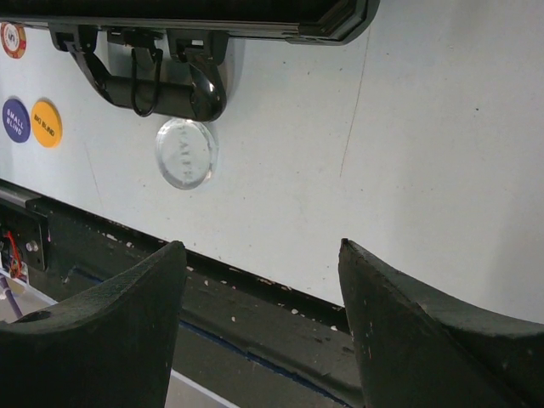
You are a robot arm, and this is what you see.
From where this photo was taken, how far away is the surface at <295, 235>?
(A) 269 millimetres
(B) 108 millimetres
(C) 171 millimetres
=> A
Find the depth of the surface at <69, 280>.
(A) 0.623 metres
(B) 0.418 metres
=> B
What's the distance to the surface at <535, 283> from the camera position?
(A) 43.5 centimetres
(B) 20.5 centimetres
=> B
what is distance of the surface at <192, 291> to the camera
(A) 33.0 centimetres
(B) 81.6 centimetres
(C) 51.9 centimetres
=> A
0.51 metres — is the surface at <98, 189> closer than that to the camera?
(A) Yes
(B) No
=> A
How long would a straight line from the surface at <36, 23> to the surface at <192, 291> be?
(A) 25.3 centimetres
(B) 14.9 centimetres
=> A
